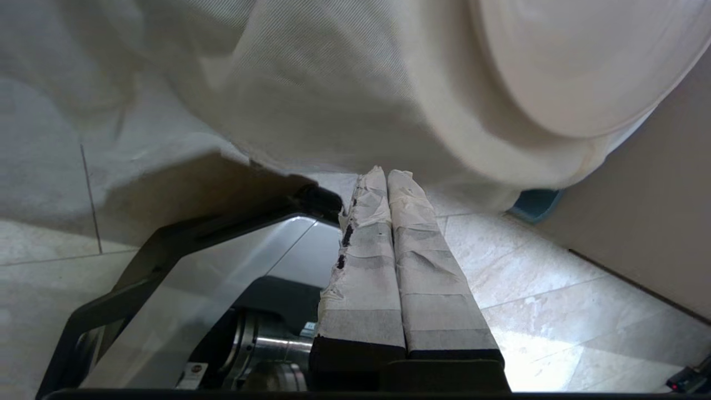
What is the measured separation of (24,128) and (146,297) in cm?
31.2

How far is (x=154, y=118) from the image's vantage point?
0.557m

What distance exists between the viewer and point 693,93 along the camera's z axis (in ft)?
0.813

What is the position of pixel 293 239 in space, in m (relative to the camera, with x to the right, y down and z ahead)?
(-0.080, 0.043, 0.454)

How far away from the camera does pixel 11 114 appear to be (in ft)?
1.590

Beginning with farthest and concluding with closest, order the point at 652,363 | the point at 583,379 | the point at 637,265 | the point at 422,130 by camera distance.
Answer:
1. the point at 652,363
2. the point at 583,379
3. the point at 637,265
4. the point at 422,130

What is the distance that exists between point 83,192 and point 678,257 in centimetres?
71.0

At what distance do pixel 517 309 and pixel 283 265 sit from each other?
1003mm

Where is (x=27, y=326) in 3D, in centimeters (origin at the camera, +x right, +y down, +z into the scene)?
(-54.5, 20.1, 59.1)

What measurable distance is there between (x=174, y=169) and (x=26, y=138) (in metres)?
0.190

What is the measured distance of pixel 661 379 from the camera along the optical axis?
7.015ft

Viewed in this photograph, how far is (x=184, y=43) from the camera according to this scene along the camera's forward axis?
0.171 metres

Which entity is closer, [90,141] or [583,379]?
[90,141]

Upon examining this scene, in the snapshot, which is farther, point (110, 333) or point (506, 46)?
point (110, 333)

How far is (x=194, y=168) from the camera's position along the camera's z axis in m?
0.609

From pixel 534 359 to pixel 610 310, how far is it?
421mm

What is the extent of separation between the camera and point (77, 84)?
50.1cm

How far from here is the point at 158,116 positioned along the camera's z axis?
558 mm

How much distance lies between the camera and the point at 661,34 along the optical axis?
21.8cm

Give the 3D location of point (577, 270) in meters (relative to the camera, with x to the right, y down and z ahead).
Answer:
(0.781, 0.229, 1.266)

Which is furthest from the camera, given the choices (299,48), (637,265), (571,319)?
(571,319)

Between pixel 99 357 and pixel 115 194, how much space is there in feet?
0.835

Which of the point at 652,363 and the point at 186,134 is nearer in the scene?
the point at 186,134
